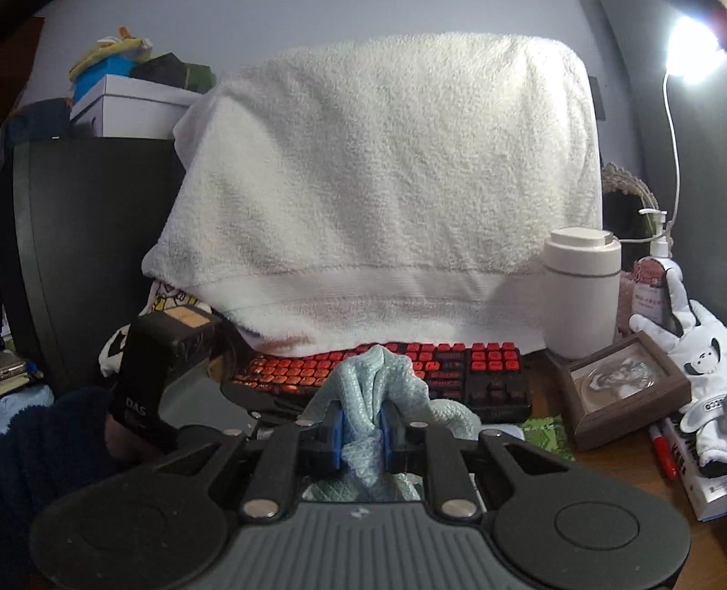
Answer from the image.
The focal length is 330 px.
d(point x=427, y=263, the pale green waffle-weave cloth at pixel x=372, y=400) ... 31.3cm
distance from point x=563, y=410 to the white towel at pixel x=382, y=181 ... 33.2cm
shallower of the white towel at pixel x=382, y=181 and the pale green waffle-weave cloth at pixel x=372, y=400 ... the pale green waffle-weave cloth
